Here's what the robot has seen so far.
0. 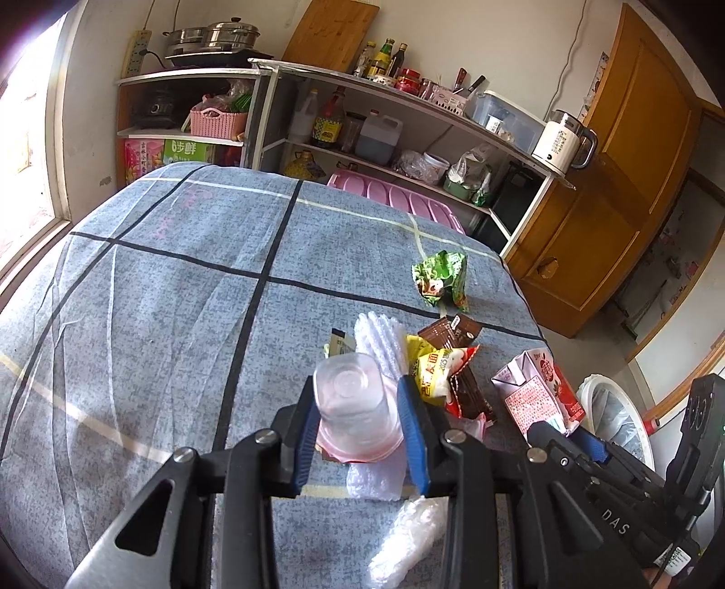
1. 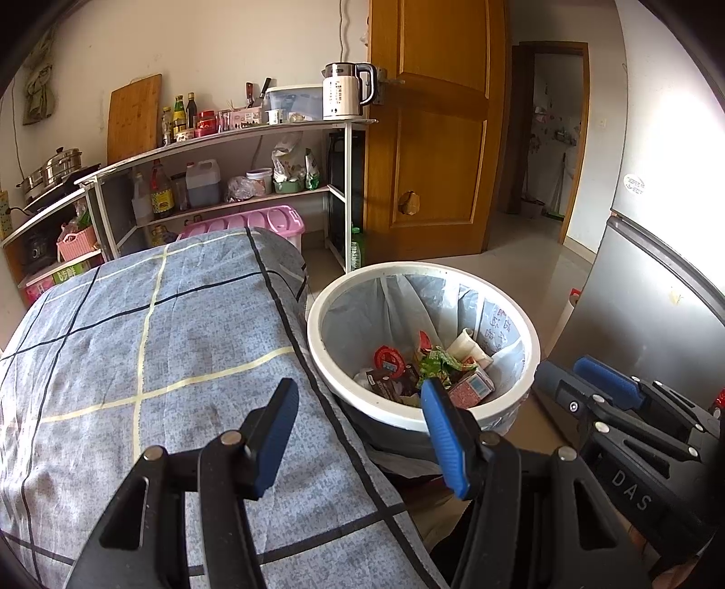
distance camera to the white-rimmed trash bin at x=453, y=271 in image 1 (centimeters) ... 36.0
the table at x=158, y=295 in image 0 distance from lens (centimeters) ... 17.1
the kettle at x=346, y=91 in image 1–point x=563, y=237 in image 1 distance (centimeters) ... 223.1
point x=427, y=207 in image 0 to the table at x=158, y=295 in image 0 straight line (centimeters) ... 106.3
